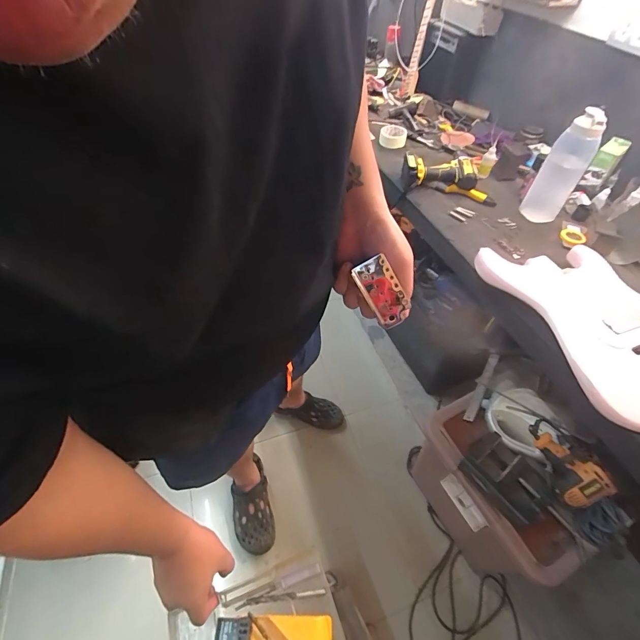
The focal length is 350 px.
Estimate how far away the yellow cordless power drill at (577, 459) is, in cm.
82.1
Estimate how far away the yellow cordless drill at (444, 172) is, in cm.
103.9
